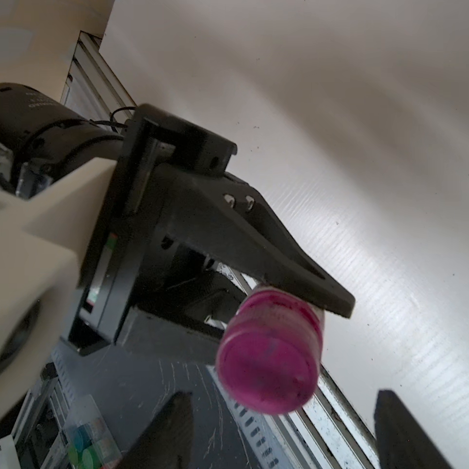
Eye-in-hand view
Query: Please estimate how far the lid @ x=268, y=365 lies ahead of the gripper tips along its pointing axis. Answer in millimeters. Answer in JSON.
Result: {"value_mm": 11}
